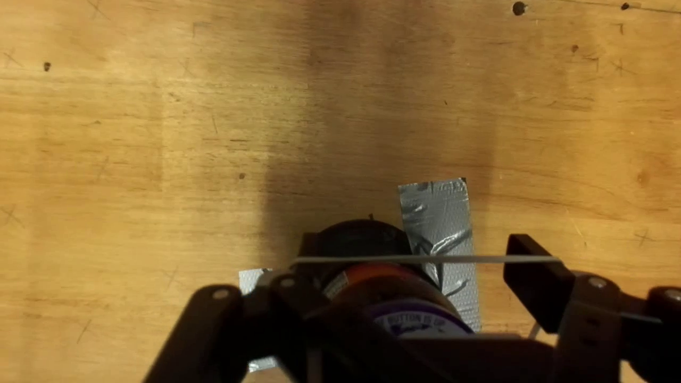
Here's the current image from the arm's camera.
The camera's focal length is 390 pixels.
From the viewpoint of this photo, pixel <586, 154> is 0.282 m away.
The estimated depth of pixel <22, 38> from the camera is 0.253 m.
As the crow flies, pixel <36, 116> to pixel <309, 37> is 0.186 m.
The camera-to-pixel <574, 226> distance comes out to 0.283 m.
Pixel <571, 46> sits 0.278 m from the camera.
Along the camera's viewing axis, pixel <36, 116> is 0.255 m out.
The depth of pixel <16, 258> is 0.258 m.
